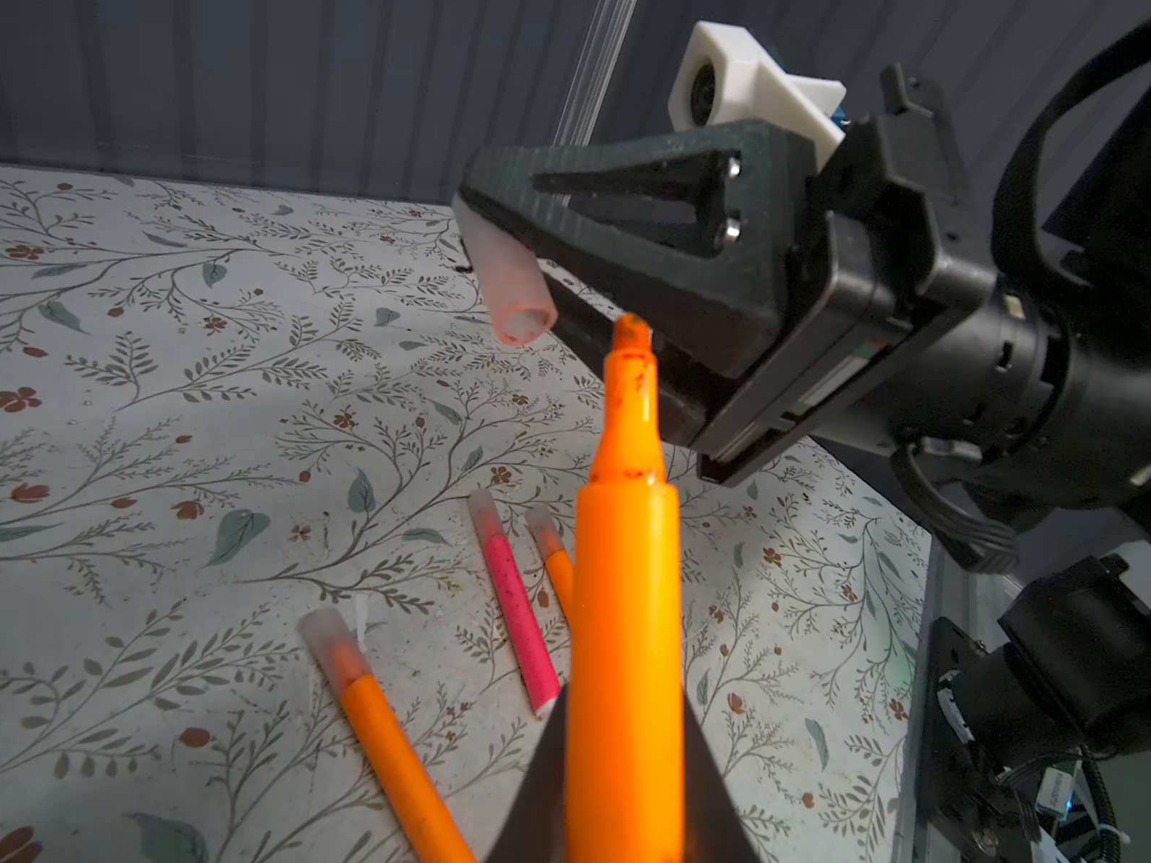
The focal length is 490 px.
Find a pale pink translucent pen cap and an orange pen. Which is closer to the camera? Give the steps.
Pale pink translucent pen cap: at (513, 289), depth ≈ 11.1 cm
Orange pen: at (624, 741), depth ≈ 6.1 cm
Compare the depths: 6.1 < 11.1
Answer: orange pen
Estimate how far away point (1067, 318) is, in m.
0.129
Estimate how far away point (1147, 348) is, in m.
0.133
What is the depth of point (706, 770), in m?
0.074
